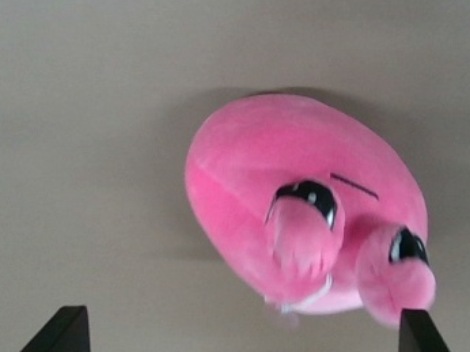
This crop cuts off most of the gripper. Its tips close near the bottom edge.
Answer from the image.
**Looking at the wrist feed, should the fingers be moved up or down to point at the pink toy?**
Up

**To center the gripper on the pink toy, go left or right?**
Right

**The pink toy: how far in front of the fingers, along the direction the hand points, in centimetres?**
11.9 cm

